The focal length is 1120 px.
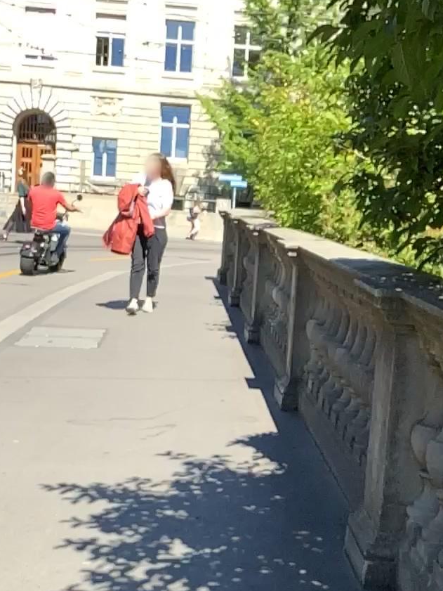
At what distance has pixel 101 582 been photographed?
12.6 feet

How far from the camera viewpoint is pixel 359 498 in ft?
15.7

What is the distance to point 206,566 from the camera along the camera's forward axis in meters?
4.04

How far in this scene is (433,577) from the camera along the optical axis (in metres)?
3.50
